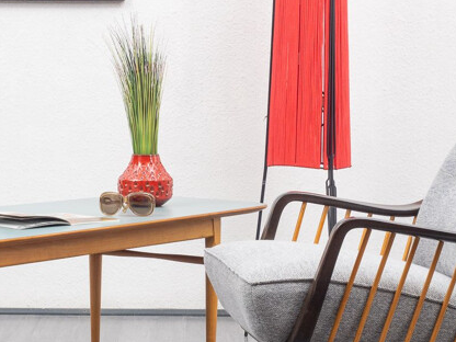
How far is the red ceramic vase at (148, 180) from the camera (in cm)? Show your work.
Edges: (117, 182), (173, 182)
Physical size ≈ 16.2 cm
Apparent size = 173 − 117 = 56 px
Focal length ≈ 940 px
Distance from the camera = focal length × physical size ÷ apparent size = 940 × 16.2 ÷ 56 = 271.9 cm
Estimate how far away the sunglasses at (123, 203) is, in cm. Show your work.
Edges: (98, 204), (155, 204)
Physical size ≈ 15.0 cm
Apparent size = 155 − 98 = 57 px
Distance from the camera = focal length × physical size ÷ apparent size = 940 × 15.0 ÷ 57 = 247.4 cm
